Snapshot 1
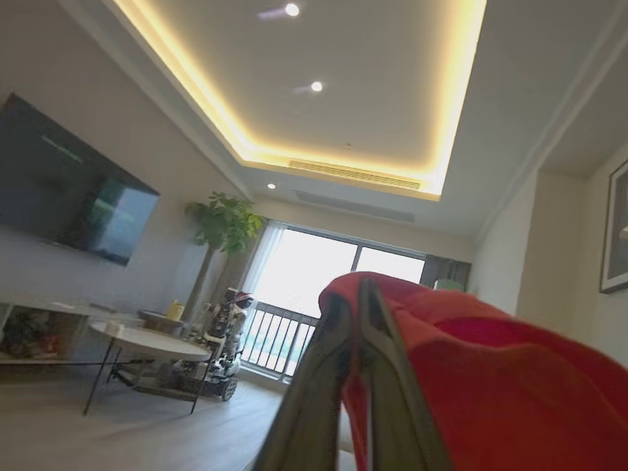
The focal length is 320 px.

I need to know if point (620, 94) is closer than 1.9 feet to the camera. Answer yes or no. no
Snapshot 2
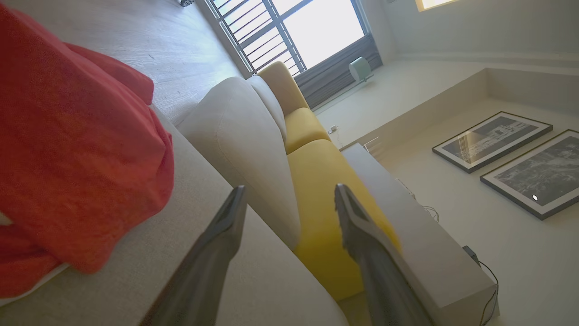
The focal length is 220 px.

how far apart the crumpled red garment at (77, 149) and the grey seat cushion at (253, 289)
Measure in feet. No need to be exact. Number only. 1
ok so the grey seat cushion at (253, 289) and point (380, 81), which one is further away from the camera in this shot point (380, 81)
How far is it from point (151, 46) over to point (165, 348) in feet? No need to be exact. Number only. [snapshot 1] 6
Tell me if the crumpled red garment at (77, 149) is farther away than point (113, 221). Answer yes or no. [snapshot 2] no
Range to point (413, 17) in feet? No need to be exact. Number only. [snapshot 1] 4
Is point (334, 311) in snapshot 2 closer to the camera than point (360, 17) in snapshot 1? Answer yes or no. yes
